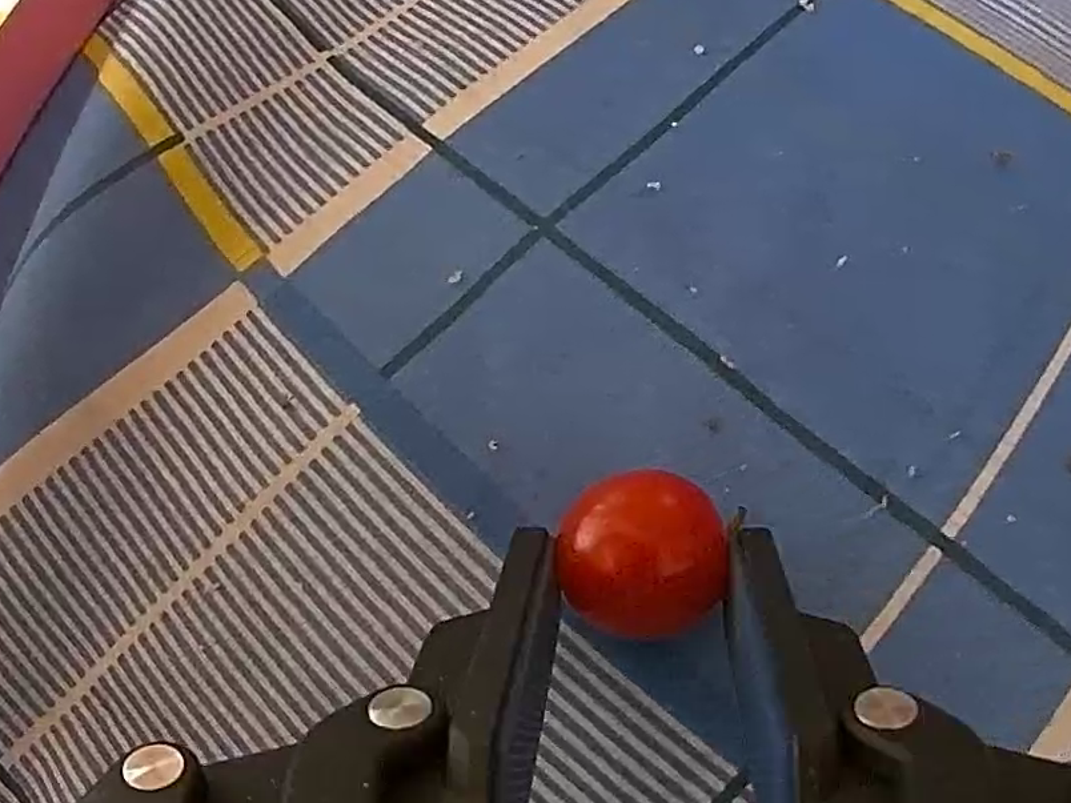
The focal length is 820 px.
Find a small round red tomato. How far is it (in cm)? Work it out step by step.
Pixel: (638, 547)
Opposite edges: (556, 553), (727, 553)
Size in pixels = 727 - 556 = 171 px
Physical size ≈ 2.5 cm
Distance = focal length × physical size / size in pixels = 820 × 2.5 / 171 = 12.0 cm
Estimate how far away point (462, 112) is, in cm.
17.7
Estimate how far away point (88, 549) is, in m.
0.13
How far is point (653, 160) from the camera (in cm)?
17.0
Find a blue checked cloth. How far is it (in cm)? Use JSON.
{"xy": [653, 49], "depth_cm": 18.4}
